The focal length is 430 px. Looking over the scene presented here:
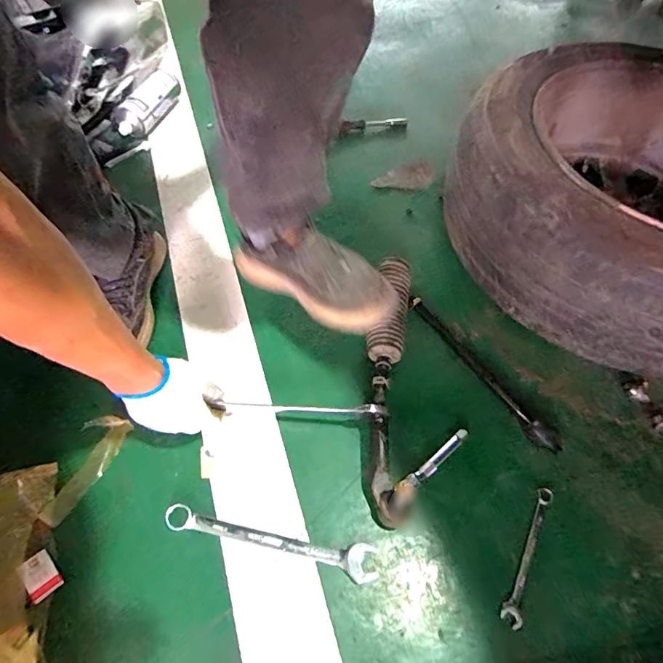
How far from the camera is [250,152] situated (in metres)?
0.43

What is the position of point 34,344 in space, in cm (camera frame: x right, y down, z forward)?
(-22.4, 1.0, 32.6)

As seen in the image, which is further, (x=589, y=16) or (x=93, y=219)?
(x=589, y=16)

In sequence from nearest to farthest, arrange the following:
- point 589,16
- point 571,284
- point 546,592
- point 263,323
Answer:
point 546,592 → point 571,284 → point 263,323 → point 589,16

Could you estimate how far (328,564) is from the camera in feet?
1.64

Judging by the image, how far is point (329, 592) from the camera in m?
0.49

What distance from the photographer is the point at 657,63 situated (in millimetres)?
769

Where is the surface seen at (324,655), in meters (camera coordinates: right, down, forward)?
(-0.007, 0.340, 0.453)

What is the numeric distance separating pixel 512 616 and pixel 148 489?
452 mm

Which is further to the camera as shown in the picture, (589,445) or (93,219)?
(589,445)

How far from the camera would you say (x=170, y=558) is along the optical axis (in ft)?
1.66

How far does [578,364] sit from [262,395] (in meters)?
0.48

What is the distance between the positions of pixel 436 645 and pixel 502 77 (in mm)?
792

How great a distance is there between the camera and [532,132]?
24.75 inches

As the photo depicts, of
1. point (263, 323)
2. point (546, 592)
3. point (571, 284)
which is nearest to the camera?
point (546, 592)

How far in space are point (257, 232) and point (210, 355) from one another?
0.20 metres

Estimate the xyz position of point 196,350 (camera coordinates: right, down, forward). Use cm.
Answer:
(-20.1, 2.8, 64.3)

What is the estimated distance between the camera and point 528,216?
0.56m

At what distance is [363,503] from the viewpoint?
0.54m

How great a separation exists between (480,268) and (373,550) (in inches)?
17.21

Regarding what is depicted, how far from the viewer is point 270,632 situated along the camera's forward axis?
466 millimetres

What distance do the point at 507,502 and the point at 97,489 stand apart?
1.677 feet

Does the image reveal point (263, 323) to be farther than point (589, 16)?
No
